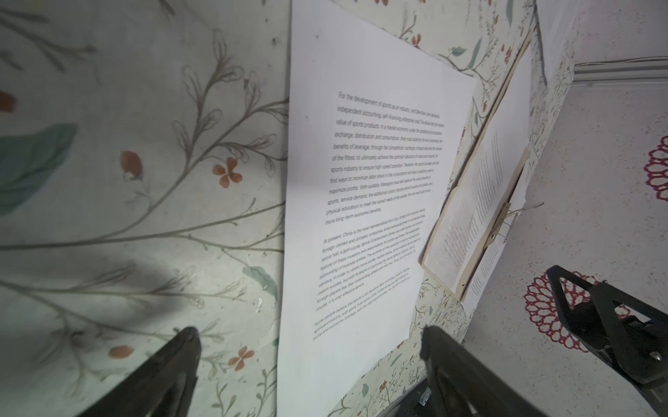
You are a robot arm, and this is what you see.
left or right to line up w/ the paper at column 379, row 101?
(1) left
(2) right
(2) right

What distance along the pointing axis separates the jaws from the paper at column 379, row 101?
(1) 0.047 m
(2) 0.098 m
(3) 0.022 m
(2) 0.098 m

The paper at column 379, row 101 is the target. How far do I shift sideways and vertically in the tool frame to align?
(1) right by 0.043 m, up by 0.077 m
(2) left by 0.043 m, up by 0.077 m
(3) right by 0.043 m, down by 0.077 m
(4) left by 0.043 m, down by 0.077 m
(1) right by 0.043 m, up by 0.077 m

